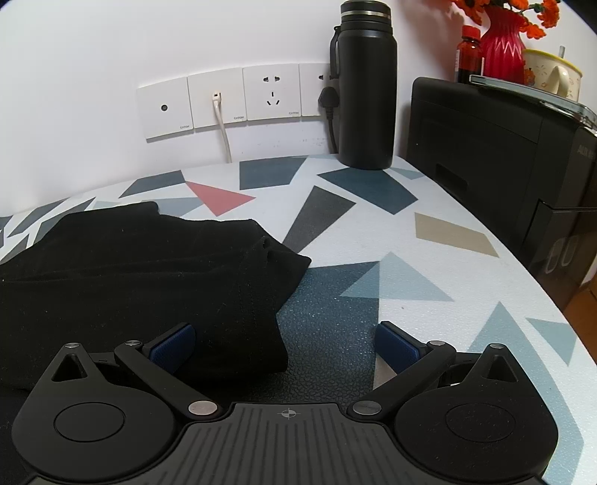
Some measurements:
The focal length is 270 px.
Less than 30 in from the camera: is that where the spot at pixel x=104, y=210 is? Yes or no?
yes
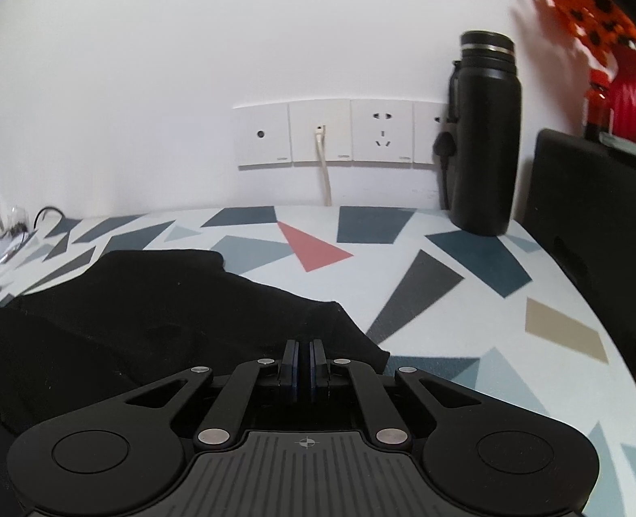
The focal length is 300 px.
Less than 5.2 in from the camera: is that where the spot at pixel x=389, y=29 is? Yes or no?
no
